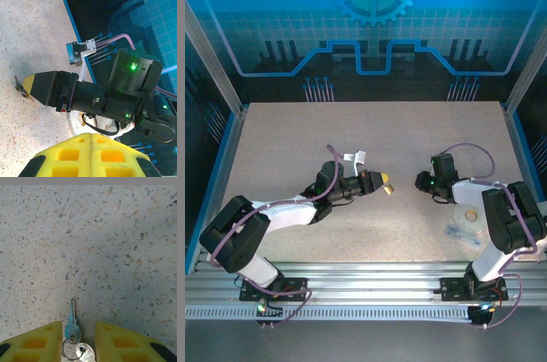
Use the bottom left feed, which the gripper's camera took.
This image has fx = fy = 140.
[request] Determine how far the end effector tips are from the small silver-blue metal key seen at (72, 327).
[reply] 0.016 metres.
